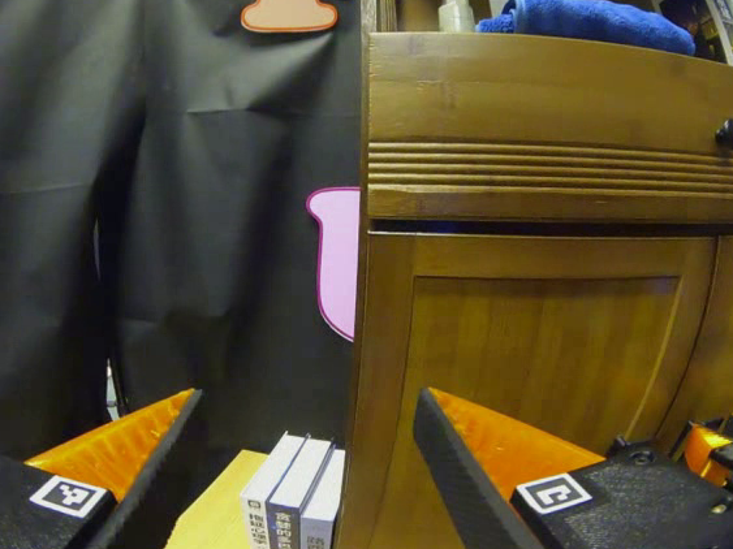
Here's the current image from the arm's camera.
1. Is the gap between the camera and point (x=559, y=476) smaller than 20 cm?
yes
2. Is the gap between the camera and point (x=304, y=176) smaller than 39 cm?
no
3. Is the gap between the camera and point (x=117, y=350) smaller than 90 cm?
yes
